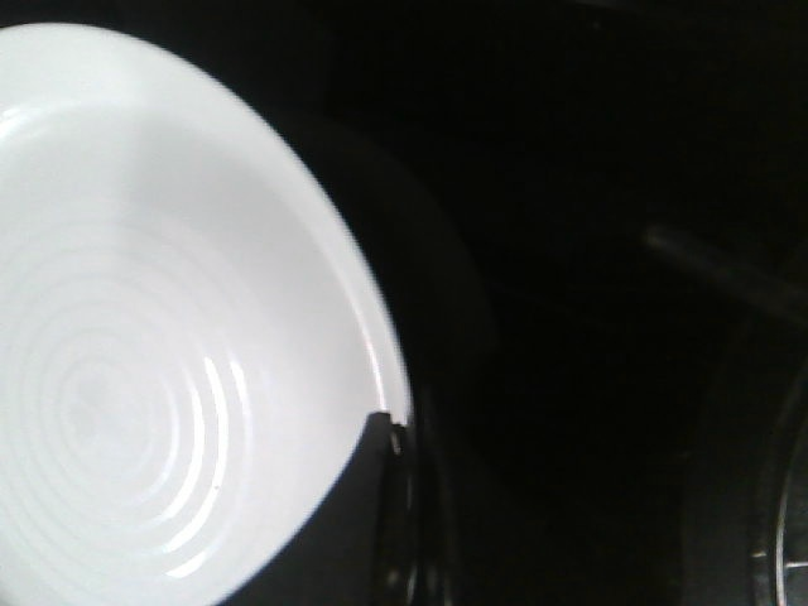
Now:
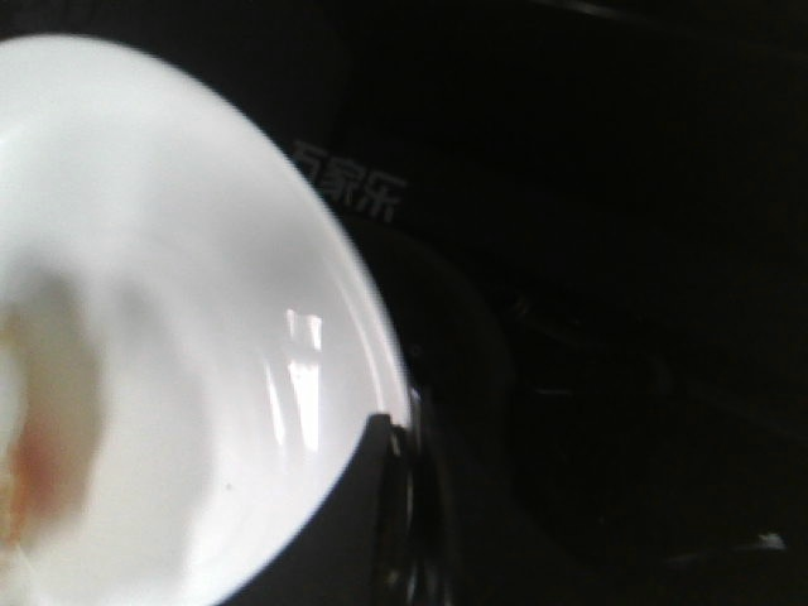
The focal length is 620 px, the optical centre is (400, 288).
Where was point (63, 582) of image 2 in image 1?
out of view
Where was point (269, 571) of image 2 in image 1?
on the gripper
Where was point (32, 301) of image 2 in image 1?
out of view
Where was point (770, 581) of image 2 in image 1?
out of view
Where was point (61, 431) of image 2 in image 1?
out of view
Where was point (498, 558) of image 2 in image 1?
on the gripper
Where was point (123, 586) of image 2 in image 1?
out of view
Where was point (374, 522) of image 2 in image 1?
on the gripper
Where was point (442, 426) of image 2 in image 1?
on the gripper
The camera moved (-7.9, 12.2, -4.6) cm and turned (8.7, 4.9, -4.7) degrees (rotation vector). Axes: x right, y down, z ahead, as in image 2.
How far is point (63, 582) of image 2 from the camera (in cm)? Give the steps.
In image 1: out of view, so can't triangulate
Depth by eye ≈ 16.6 cm
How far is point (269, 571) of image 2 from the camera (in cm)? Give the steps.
In image 1: it moves with the camera, so can't triangulate
Depth by eye ≈ 6.6 cm
